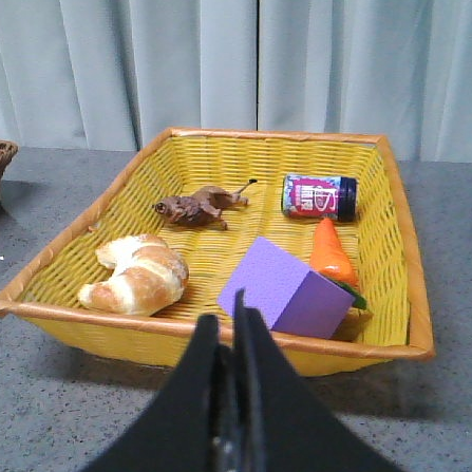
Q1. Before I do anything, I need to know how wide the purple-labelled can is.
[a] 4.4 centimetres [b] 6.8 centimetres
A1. [a] 4.4 centimetres

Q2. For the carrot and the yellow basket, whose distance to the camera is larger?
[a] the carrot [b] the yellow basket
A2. [a] the carrot

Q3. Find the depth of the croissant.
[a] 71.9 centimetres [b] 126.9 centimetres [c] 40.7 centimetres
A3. [c] 40.7 centimetres

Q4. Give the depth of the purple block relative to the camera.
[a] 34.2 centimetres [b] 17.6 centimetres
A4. [a] 34.2 centimetres

